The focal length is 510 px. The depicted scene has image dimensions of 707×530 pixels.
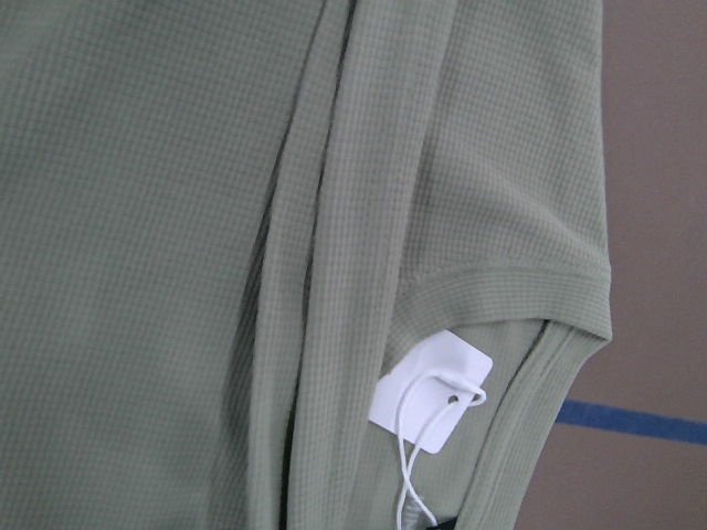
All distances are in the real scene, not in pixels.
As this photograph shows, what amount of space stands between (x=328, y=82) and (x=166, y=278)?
76 millimetres

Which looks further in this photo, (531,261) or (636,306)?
(636,306)

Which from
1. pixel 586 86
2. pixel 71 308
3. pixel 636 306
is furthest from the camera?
pixel 636 306

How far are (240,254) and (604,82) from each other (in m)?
0.137

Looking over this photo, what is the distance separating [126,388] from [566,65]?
173mm

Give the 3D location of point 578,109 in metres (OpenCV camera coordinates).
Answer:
(0.075, -0.052, 0.172)

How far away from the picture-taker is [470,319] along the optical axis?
0.174 m

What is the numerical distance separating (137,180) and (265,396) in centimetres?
7.6

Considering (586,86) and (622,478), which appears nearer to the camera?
(586,86)

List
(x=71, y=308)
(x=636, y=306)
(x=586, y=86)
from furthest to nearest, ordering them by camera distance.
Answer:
(x=636, y=306)
(x=586, y=86)
(x=71, y=308)

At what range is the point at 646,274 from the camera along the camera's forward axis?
19.3 centimetres

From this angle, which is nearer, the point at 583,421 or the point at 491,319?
the point at 491,319

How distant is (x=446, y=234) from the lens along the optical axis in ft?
0.552

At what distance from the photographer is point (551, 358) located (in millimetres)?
186

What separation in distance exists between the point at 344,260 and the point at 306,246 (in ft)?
0.041

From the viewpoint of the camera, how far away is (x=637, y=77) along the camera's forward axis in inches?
7.04

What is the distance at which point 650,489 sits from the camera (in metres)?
0.211

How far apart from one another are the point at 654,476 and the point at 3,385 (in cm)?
23.9

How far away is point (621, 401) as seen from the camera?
0.200m

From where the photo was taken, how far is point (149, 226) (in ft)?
0.483

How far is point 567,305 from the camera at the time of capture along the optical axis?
7.02 inches

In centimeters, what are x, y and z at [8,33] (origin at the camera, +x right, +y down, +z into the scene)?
(-9.0, -6.0, 13.2)

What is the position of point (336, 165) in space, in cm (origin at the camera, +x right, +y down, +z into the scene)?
(-0.6, -3.0, 15.6)
